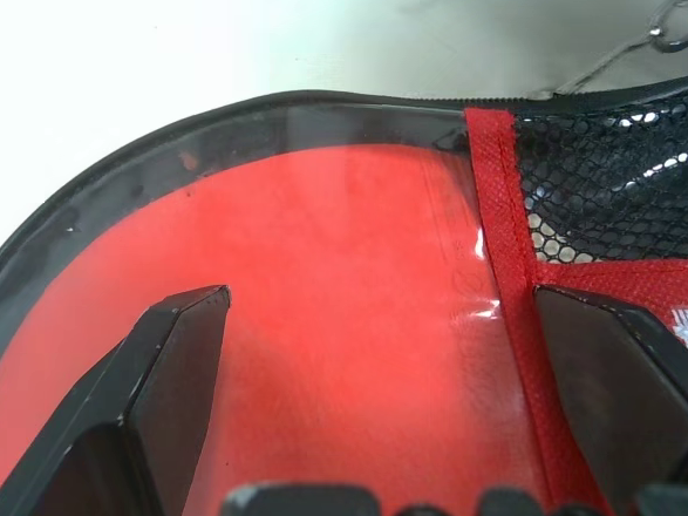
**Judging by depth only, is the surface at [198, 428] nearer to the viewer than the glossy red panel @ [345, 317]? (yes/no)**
Yes

